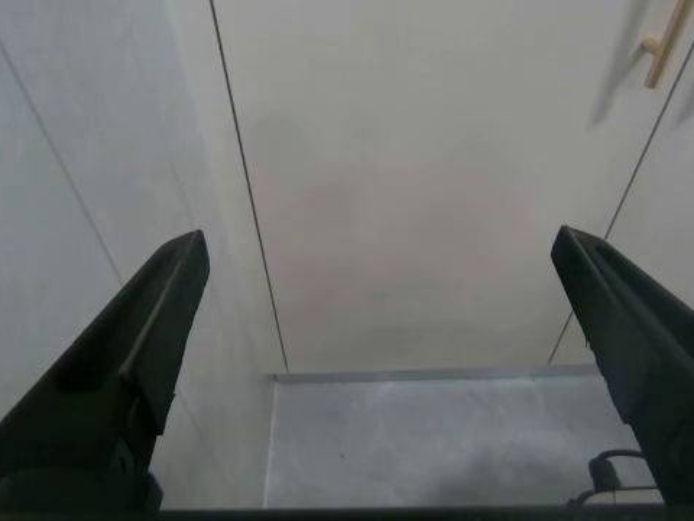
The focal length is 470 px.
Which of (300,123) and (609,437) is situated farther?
(609,437)

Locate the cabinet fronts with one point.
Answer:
[437,188]

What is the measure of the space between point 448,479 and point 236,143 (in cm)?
55.5

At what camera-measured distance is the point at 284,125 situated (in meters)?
0.44

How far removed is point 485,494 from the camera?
676mm

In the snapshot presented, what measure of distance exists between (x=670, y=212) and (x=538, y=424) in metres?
0.42

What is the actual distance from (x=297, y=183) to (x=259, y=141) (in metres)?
0.06

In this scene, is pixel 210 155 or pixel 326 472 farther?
pixel 326 472

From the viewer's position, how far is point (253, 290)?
60.0cm

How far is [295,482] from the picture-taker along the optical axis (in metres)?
0.68

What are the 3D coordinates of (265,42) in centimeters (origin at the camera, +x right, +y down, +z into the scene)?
(-6.8, -18.1, 39.3)

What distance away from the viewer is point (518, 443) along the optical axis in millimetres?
719

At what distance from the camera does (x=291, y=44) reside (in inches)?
15.40

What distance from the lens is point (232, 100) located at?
1.408 feet

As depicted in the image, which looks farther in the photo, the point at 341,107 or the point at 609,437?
the point at 609,437

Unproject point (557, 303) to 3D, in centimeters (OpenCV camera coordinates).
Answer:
(25.8, 5.2, 57.4)

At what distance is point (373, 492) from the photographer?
67.7cm

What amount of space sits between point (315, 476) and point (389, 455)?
11.5cm
